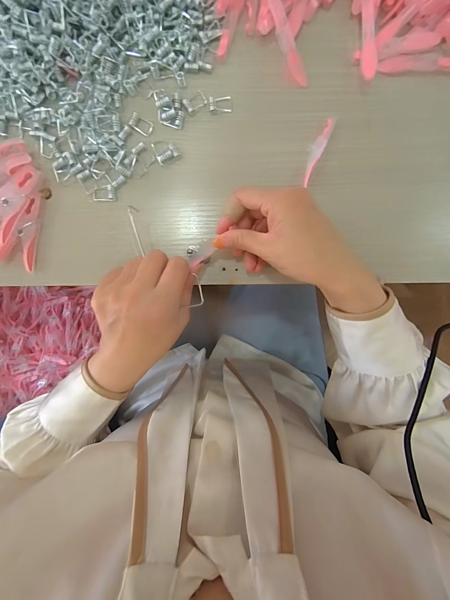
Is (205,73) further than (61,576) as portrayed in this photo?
Yes

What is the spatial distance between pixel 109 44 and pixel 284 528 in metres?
0.43

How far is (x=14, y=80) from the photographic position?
264 mm

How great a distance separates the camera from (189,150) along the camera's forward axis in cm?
28.4

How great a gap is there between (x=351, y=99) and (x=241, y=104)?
11.3 centimetres

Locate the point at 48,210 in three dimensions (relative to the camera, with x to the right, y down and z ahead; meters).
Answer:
(-0.182, -0.093, 0.283)

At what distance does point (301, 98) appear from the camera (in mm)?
281

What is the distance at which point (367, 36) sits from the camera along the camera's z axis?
10.52 inches

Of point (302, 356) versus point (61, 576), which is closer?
point (61, 576)

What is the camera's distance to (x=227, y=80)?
0.28 m

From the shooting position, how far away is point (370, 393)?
280 millimetres

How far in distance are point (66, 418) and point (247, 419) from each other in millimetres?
180

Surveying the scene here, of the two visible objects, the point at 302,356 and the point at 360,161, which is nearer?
the point at 360,161

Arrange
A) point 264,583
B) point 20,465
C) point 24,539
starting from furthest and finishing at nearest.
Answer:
point 20,465 > point 24,539 > point 264,583

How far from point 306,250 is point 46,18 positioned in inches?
12.42

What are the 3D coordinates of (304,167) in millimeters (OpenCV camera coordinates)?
(81, -135, 279)

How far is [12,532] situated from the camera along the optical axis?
0.18 metres

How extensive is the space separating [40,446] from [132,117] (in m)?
0.34

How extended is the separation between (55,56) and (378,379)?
1.445ft

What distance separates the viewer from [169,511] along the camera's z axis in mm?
181

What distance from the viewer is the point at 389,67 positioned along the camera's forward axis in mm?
279

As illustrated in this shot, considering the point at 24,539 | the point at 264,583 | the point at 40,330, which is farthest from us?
the point at 40,330

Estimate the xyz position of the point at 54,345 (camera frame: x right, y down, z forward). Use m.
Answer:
(-0.455, 0.120, 0.733)
